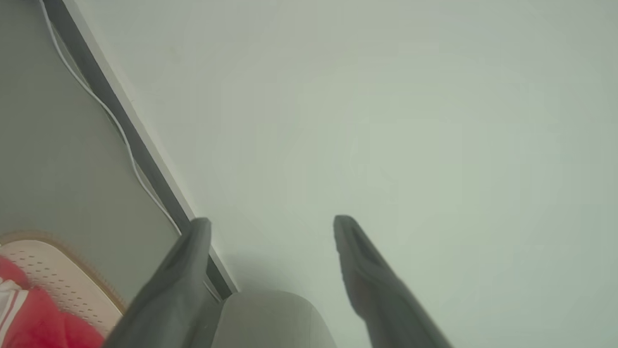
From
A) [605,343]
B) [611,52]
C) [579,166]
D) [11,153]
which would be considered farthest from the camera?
[605,343]

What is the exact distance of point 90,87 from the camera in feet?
2.086

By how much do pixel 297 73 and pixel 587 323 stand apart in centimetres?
103.9

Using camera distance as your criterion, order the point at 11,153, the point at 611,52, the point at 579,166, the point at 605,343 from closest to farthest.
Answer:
the point at 11,153 → the point at 611,52 → the point at 579,166 → the point at 605,343

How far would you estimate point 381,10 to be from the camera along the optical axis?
0.555m

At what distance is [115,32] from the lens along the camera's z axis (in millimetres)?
597

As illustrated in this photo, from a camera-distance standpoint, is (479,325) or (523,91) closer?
(523,91)

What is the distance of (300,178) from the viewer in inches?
28.64

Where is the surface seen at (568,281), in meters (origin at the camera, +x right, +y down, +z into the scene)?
(0.661, 0.275, 0.798)

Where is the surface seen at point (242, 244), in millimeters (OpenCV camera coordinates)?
(-184, 198, 846)

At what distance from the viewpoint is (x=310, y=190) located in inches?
29.16

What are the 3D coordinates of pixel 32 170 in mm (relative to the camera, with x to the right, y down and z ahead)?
(-462, -9, 468)

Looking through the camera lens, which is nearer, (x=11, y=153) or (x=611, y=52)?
(x=11, y=153)

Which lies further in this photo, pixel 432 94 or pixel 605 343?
pixel 605 343

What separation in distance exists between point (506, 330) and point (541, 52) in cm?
77.4

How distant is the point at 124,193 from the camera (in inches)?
25.91

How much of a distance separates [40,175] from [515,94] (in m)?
0.855

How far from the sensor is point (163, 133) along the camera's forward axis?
69.7 cm

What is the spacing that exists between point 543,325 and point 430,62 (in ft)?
2.730

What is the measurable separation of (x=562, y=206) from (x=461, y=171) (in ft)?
0.799

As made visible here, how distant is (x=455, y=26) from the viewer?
55.8 centimetres

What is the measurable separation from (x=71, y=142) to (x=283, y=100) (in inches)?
16.77

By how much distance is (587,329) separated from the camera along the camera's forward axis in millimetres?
868
